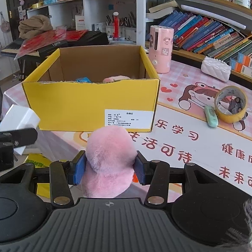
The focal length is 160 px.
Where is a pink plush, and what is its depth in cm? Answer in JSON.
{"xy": [109, 162], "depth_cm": 11.5}
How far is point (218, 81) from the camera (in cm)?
50.2
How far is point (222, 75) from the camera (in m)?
0.48
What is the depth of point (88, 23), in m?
0.92
